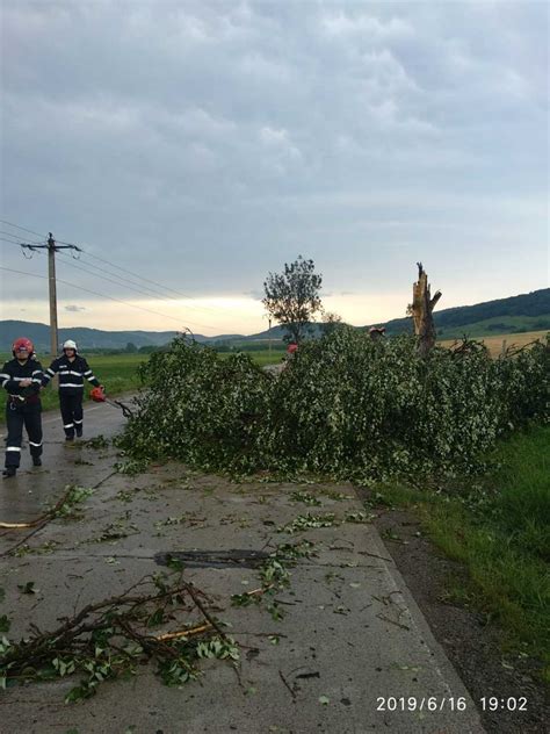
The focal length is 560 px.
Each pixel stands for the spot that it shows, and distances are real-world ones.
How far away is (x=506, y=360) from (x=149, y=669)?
26.9 ft

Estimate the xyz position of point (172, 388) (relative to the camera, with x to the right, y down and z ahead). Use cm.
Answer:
(-164, 34, 888)

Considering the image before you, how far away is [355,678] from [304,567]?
55.5 inches

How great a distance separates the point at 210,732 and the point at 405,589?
187 cm

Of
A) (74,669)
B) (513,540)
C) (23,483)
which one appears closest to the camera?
(74,669)

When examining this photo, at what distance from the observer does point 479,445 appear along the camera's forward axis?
776cm

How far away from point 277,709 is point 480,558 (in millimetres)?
2398

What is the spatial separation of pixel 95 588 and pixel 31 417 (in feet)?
15.2

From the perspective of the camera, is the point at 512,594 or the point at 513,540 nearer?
the point at 512,594

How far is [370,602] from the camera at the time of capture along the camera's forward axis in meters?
3.65

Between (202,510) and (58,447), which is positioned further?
(58,447)

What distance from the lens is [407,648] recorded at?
3.09 meters

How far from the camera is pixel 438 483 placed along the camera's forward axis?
690 centimetres

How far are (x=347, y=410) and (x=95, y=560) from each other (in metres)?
3.88

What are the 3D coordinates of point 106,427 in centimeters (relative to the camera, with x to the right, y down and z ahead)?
(-351, 127, 1159)

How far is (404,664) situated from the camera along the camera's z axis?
2.93 meters

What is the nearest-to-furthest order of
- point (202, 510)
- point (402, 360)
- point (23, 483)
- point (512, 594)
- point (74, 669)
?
point (74, 669) → point (512, 594) → point (202, 510) → point (23, 483) → point (402, 360)

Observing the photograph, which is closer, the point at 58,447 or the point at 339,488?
the point at 339,488

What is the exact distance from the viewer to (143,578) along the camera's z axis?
13.0ft

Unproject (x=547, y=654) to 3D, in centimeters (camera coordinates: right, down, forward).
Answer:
(151, 159, 309)

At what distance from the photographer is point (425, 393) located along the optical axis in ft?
25.1

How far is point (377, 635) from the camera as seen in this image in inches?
127

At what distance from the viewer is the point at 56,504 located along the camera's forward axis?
5.86 meters
